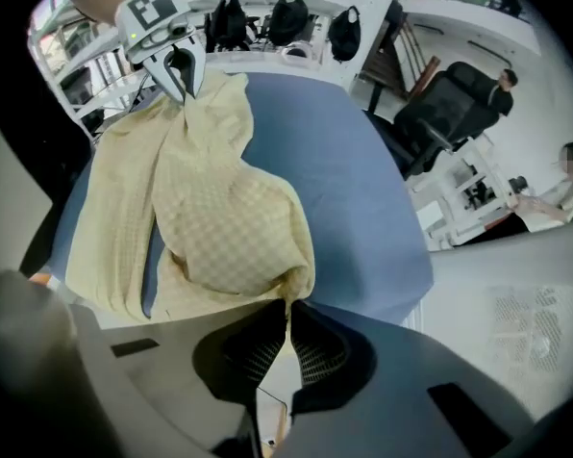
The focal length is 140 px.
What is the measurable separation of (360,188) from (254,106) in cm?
25.7

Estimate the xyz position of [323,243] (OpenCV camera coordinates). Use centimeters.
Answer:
(3.9, 1.6, 14.8)

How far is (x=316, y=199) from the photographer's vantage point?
168 millimetres

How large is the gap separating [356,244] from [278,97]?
346mm

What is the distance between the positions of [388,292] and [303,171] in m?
0.18

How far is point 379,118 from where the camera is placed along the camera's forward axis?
0.76 metres

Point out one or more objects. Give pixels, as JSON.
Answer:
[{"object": "pants", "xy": [210, 220]}]

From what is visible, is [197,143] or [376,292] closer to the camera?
[376,292]

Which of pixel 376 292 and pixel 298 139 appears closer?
pixel 376 292

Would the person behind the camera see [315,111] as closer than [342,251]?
No

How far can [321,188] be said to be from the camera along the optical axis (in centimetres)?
17.5

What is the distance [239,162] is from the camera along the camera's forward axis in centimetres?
16.0

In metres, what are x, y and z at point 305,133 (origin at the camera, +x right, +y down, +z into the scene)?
(0.031, -0.159, 0.215)

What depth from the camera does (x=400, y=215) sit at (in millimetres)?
177

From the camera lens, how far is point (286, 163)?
0.18 m

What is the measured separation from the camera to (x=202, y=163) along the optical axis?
0.16 m

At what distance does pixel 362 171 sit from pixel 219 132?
8.77 inches

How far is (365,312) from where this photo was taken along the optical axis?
0.13 metres
